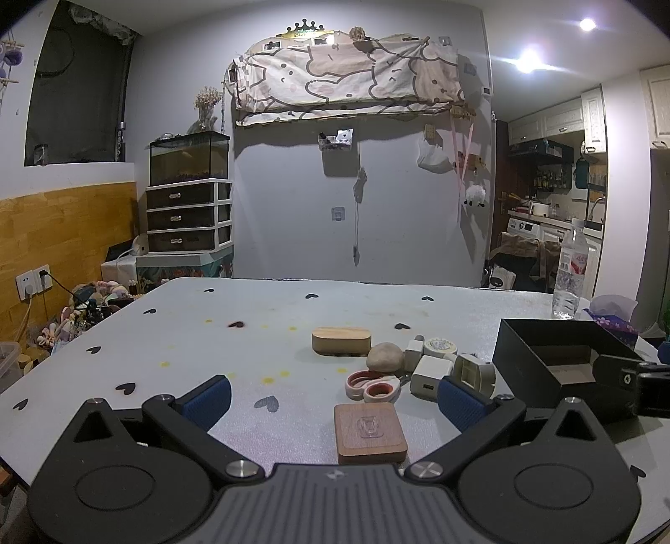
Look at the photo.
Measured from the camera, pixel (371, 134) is 111.3 centimetres away.
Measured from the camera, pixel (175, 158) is 101.9 centimetres away.
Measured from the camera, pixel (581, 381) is 33.9 centimetres away.
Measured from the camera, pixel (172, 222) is 107.8 centimetres away.
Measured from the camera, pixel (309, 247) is 130.6 centimetres away.
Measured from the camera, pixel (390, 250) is 127.8 centimetres away.
